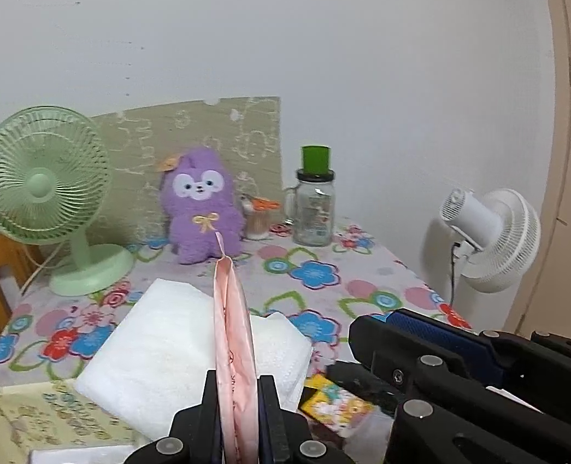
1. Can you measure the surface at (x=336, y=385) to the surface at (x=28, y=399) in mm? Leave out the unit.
288
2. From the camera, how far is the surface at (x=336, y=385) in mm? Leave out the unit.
305
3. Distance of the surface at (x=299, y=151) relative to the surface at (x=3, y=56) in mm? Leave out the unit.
675
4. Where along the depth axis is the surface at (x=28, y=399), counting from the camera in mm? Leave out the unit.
188
